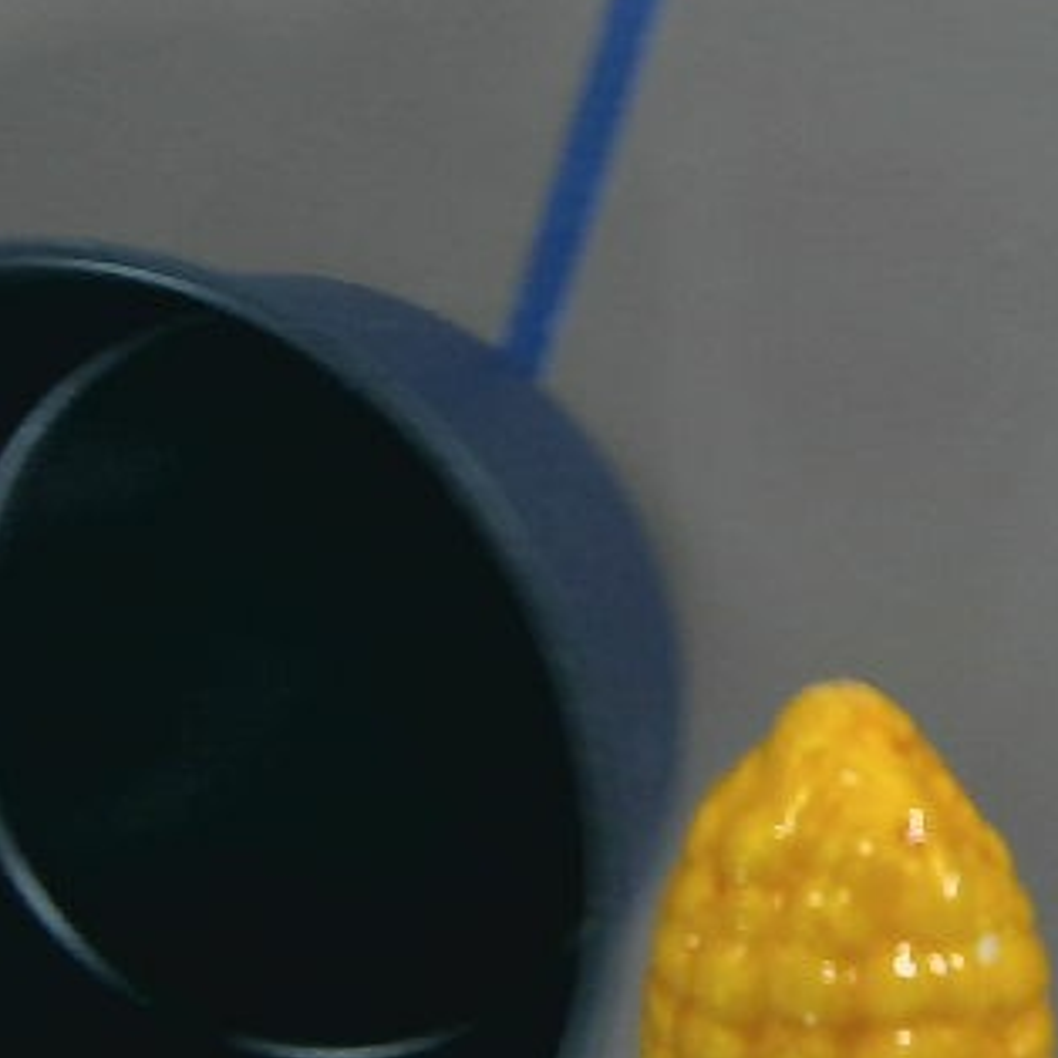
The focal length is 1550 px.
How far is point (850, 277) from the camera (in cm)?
29.2
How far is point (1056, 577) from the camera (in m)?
0.287
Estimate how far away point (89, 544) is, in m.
0.315
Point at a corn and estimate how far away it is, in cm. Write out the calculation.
Position in the image: (847, 958)
Endpoints: (662, 913), (1029, 913)
Apparent size = 1029 - 662 = 367 px
True size ≈ 3.6 cm
Depth = focal length * true size / apparent size = 1550 * 3.6 / 367 = 15.2 cm
